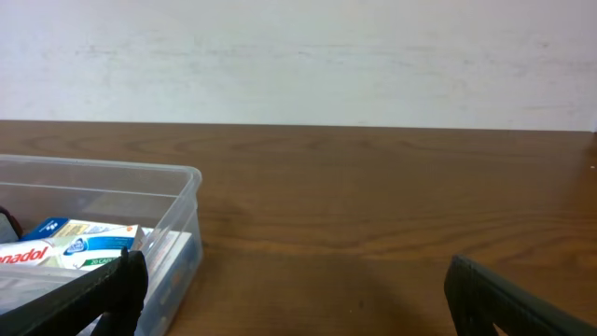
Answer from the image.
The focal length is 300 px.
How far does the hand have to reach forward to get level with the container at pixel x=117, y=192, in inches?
7.8 in
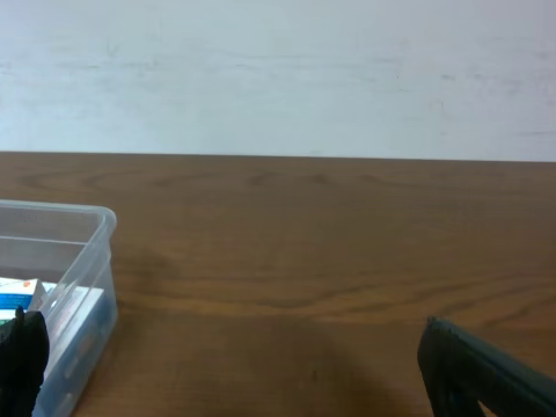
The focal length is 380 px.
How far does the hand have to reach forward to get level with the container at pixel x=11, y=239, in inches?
7.8 in
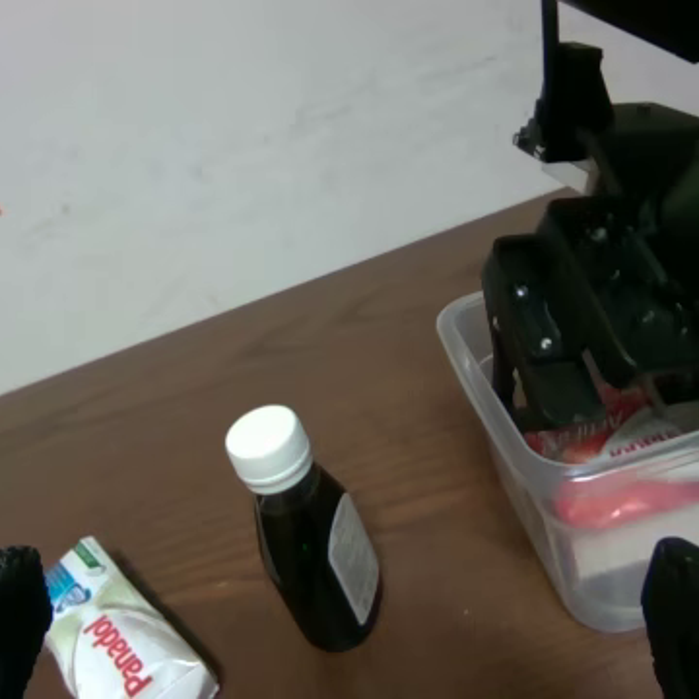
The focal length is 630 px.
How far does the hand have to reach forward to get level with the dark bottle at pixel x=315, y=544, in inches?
4.7 in
